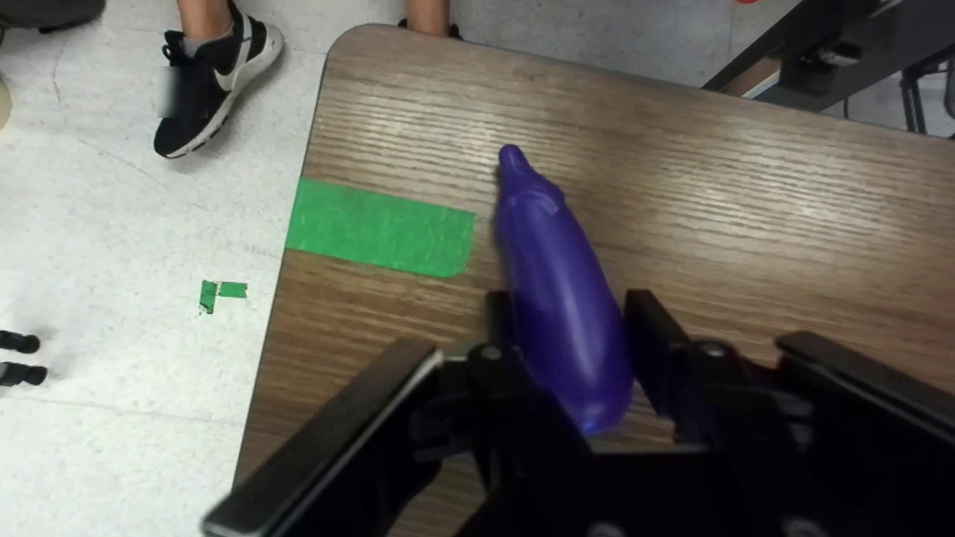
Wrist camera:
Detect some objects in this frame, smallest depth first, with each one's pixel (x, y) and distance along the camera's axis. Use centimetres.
1. green tape: [349, 224]; 19.0 cm
2. black sneaker: [207, 86]; 77.4 cm
3. green tape: [209, 289]; 86.6 cm
4. green tape: [228, 289]; 86.8 cm

